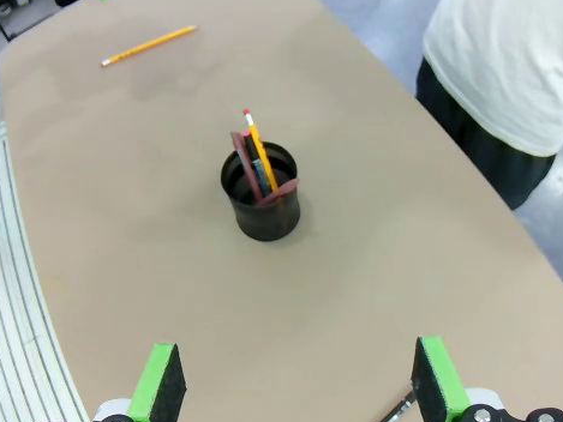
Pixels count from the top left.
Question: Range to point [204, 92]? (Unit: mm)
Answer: 650 mm

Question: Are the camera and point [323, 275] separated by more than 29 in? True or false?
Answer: false

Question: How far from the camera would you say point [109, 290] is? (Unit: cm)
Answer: 52.4 cm

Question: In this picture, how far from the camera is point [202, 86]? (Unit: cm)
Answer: 65.6 cm

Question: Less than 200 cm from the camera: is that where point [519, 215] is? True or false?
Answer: true

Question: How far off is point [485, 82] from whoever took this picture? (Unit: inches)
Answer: 26.0 in

